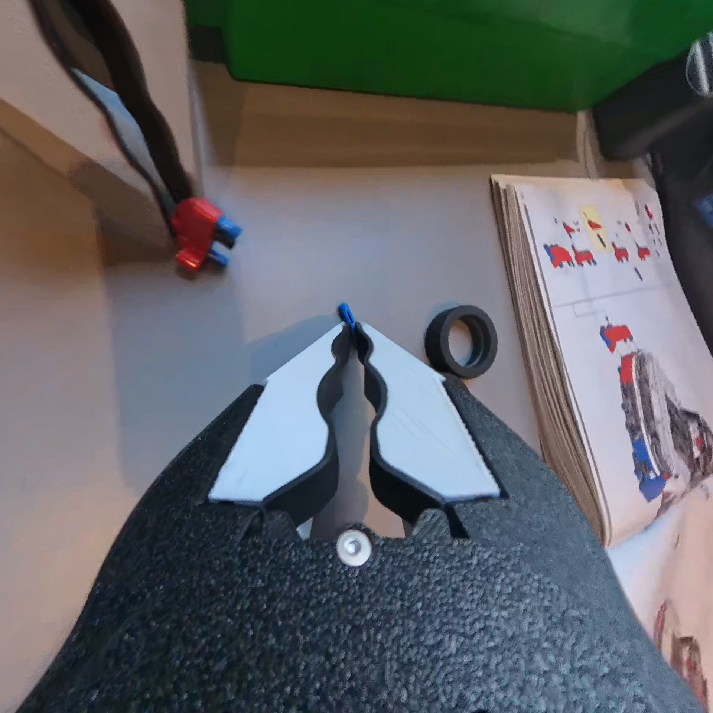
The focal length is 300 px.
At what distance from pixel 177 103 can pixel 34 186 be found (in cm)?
6.8

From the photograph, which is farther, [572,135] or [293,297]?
[572,135]

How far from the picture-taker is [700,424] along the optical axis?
230 mm

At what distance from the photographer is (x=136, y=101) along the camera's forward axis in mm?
92

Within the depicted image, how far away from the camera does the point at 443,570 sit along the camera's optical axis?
0.05 m

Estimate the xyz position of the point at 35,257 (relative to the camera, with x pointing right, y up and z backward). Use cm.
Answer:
(-11.9, 3.7, -11.1)

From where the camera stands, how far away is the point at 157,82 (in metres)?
0.09

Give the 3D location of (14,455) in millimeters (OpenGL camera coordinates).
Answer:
(-122, -35, -106)

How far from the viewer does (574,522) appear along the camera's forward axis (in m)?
0.06

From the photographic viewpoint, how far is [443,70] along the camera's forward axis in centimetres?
16.1

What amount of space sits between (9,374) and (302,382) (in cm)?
10.7

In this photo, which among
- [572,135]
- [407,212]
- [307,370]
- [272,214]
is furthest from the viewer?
[572,135]

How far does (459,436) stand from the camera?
7.8 centimetres

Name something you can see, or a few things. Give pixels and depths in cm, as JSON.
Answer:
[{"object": "grey desk", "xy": [308, 239], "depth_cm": 15.1}, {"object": "open instruction booklet", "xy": [602, 347], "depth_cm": 20.2}, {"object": "blue pin", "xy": [346, 312], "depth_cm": 15.3}]

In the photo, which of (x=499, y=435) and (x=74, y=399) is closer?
(x=499, y=435)

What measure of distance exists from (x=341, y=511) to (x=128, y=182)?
15.8cm

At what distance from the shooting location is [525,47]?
157mm

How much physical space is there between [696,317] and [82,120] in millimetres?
428
